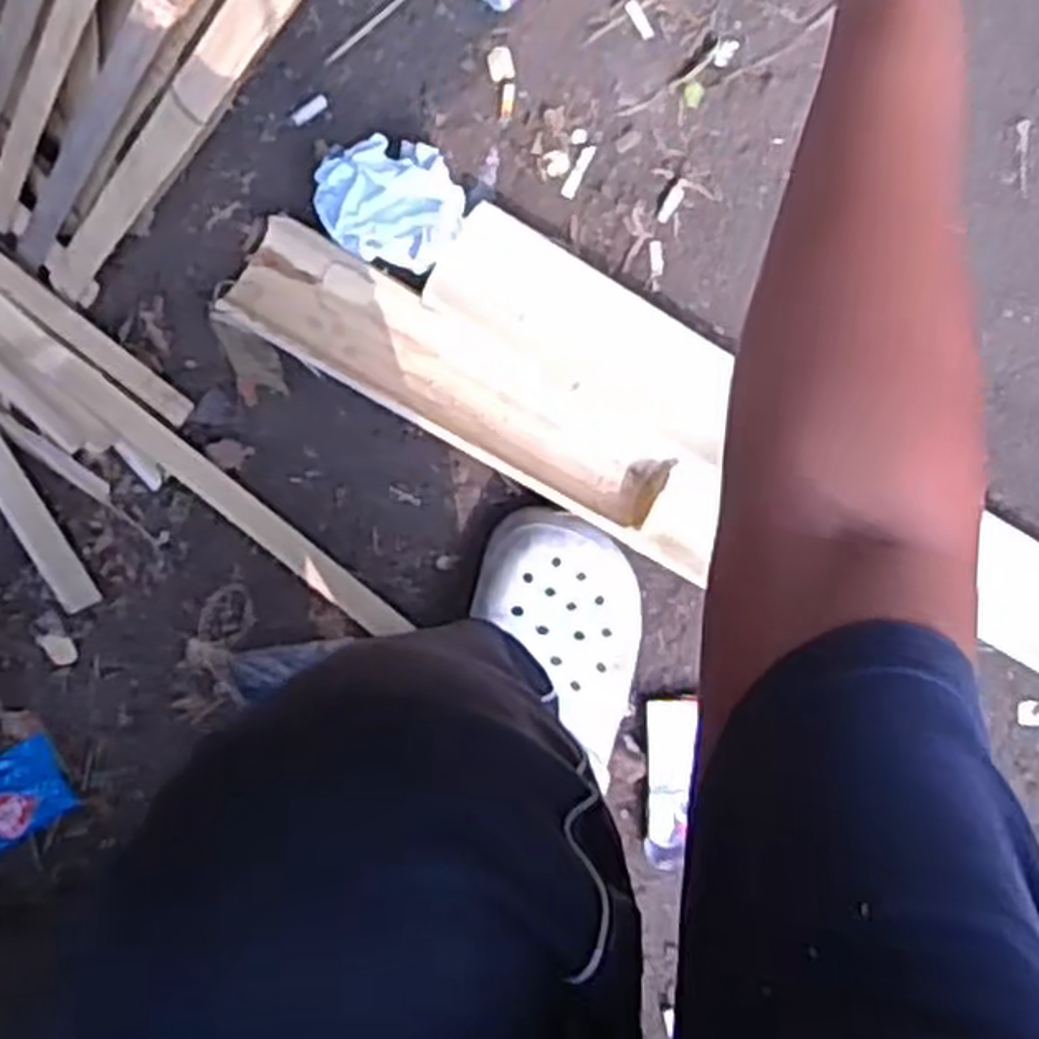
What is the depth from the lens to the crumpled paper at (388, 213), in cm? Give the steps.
Edges: (311, 202), (466, 202)
Real size across the view: about 9.9 cm
Size in pixels = 466 - 311 = 155 px
Focal length: about 1120 px
Depth = focal length * real size / size in pixels = 1120 * 9.9 / 155 = 71.5 cm
